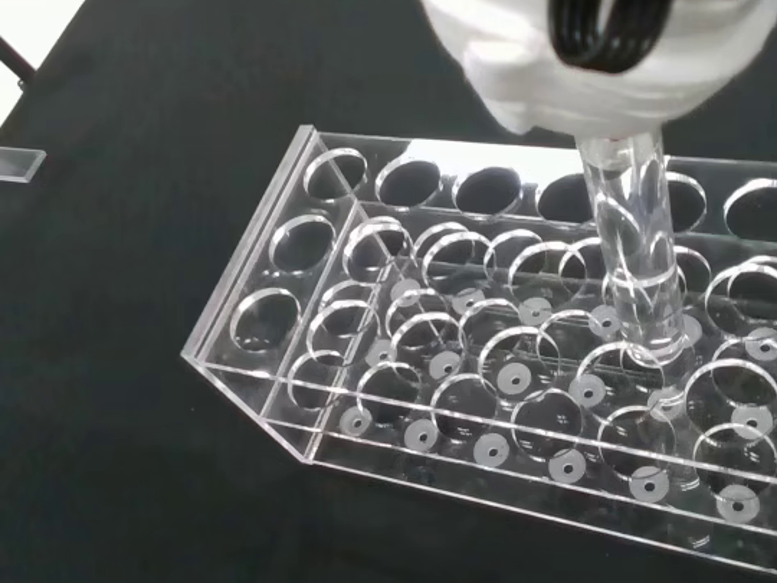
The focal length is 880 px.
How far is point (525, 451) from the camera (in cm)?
26.3
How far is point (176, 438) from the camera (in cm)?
30.1
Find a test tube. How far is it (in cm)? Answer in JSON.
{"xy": [633, 259], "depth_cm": 18.3}
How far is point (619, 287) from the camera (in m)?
0.19
